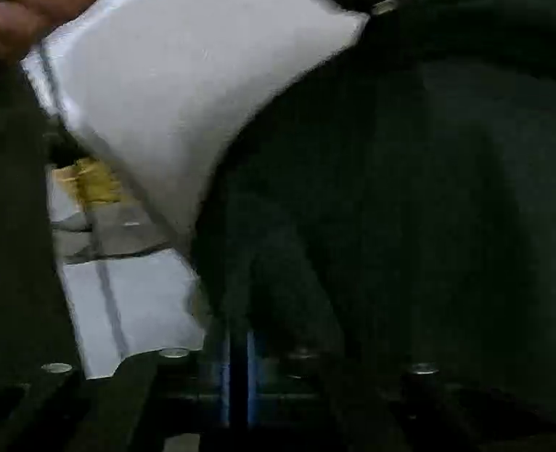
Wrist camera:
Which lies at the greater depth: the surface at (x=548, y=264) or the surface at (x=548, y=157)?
the surface at (x=548, y=157)
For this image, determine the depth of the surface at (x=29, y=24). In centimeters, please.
approximately 19.1 centimeters
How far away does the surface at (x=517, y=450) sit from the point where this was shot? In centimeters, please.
approximately 6.2 centimeters
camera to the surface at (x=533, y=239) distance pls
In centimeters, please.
approximately 20.4 centimeters
